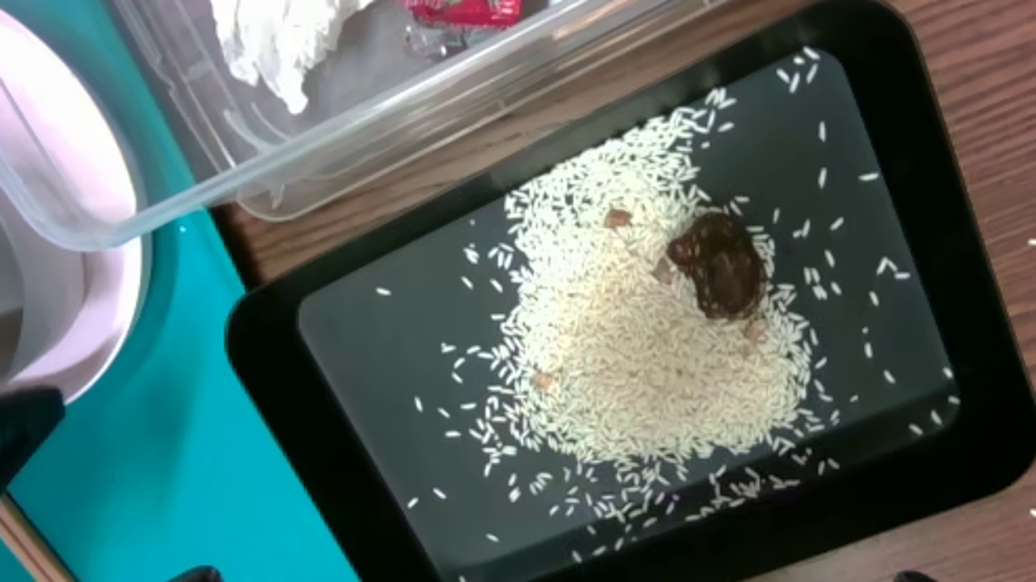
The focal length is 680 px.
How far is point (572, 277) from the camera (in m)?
0.28
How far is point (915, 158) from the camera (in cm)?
24.6
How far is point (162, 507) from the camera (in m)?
0.34
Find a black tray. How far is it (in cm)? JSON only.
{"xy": [333, 346], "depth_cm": 30.3}
